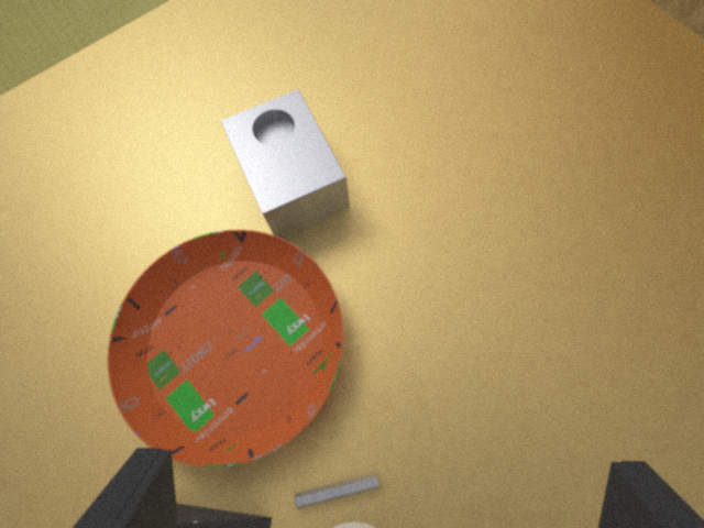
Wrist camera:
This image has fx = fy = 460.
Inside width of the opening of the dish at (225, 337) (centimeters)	12.7
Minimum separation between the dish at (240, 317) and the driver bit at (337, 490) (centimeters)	2.7
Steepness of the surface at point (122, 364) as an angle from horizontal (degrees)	57
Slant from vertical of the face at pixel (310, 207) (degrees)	0
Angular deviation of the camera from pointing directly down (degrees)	20
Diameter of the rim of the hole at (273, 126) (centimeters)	2.6
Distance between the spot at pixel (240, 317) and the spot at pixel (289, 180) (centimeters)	8.5
